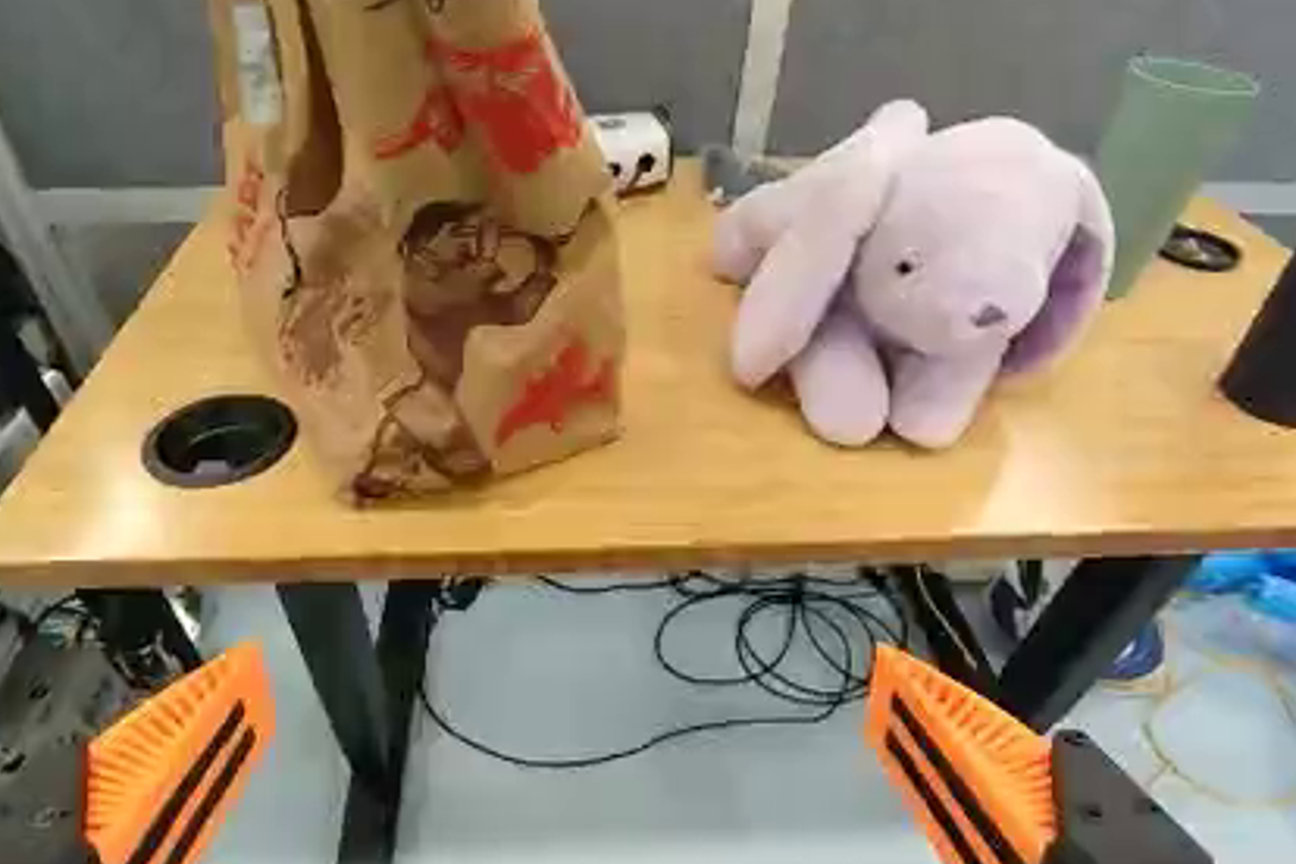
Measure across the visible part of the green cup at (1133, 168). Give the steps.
Actual size ≈ 7.5 cm
Opposite edges: (1098, 156), (1195, 191)
Size in pixels = √((1195 − 1098)² + (191 − 156)²) = 103 px
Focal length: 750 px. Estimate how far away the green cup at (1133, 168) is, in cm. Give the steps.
Depth = focal length × actual size ÷ size in pixels = 750 × 7.5 ÷ 103 = 54.6 cm
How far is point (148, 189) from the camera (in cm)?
92.7
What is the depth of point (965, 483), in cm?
46.6
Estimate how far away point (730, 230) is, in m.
0.631
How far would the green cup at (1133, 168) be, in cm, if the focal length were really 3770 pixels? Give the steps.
Depth = focal length × actual size ÷ size in pixels = 3770 × 7.5 ÷ 103 = 274.5 cm
